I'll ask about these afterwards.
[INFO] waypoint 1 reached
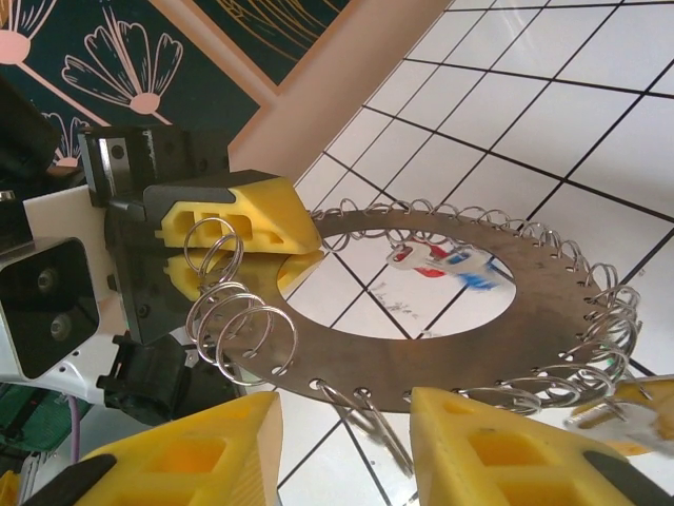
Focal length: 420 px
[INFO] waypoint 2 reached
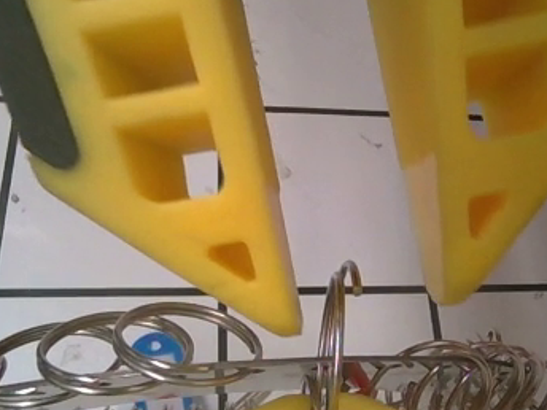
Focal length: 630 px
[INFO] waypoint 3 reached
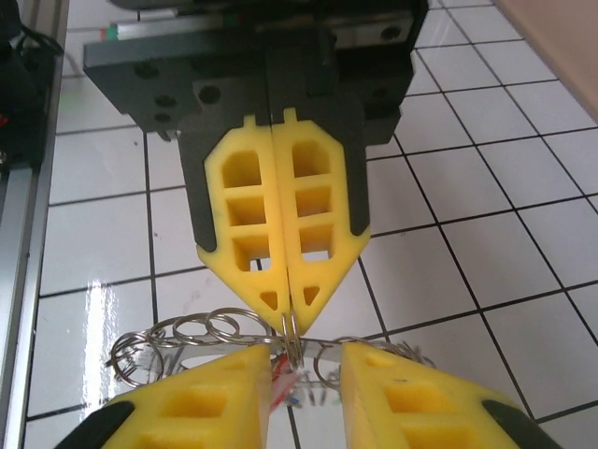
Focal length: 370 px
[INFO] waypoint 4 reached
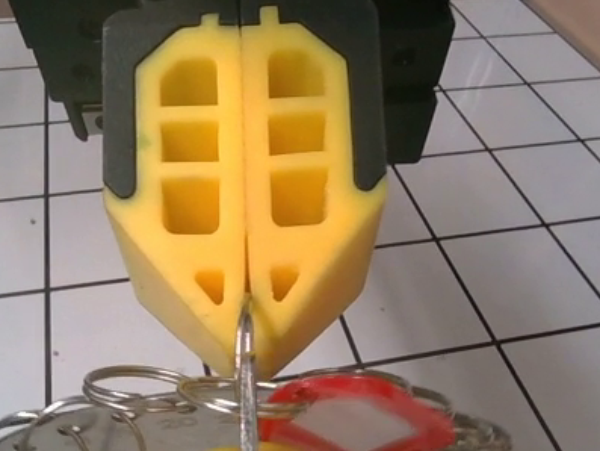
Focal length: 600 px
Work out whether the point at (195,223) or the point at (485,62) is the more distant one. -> The point at (485,62).
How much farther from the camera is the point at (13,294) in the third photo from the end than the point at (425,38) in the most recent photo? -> 0.125 metres.
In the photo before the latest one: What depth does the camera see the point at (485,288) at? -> 0.369 metres.
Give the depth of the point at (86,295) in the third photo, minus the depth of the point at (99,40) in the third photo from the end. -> 0.260 metres.
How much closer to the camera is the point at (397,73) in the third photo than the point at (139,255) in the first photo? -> 0.058 metres.
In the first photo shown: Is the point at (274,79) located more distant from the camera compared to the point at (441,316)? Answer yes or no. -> Yes.
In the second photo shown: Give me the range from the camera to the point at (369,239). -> 0.307 metres.
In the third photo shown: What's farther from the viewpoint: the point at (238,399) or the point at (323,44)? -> The point at (323,44).
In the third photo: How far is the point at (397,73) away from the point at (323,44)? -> 0.037 metres.
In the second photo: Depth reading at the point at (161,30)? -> 0.072 metres.
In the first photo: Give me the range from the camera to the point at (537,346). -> 0.112 metres.
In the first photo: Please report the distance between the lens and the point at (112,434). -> 0.675 metres.
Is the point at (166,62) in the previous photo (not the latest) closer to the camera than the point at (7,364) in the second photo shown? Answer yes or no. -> Yes.
